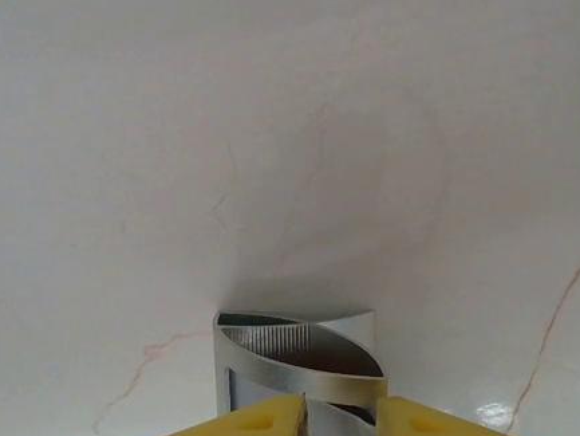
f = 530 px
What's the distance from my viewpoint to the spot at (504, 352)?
~143 mm
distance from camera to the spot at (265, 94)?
~139 mm
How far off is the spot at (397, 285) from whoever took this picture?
~143 mm
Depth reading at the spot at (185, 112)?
~141 mm
